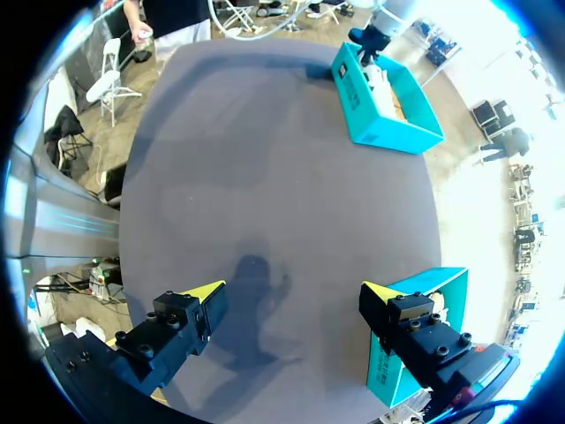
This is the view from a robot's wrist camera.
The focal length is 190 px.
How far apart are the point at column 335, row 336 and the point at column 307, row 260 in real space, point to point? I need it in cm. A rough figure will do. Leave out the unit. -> 22
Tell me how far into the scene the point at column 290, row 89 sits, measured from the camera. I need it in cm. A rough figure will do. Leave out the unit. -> 47
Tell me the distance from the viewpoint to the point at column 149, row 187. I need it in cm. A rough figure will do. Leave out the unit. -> 35
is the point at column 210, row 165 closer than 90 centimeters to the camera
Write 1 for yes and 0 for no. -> 1
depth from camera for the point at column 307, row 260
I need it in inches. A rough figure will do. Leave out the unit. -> 16
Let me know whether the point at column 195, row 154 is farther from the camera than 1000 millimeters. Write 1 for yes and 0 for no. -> 0
